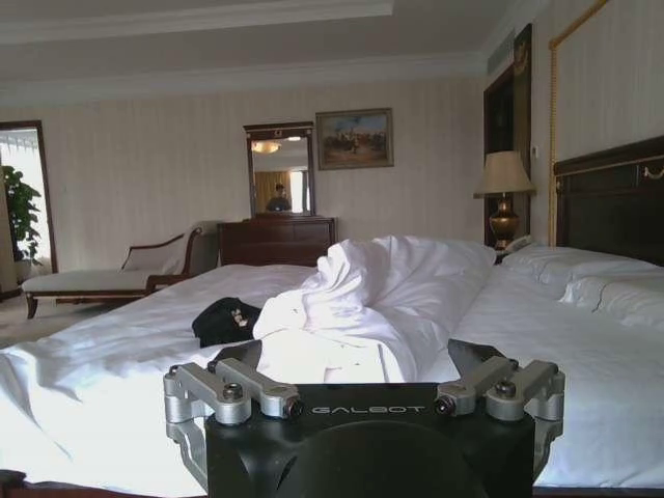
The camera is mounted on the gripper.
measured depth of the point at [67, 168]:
453.7 centimetres
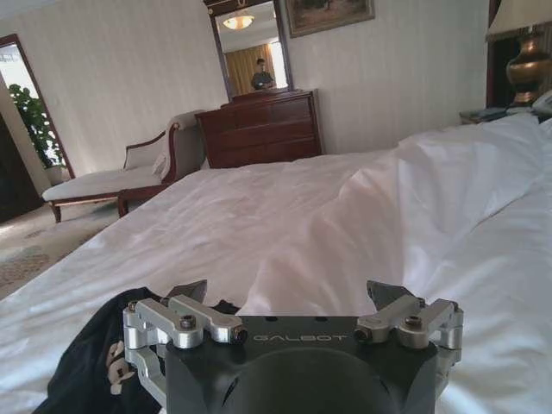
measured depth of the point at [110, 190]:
341.7 centimetres
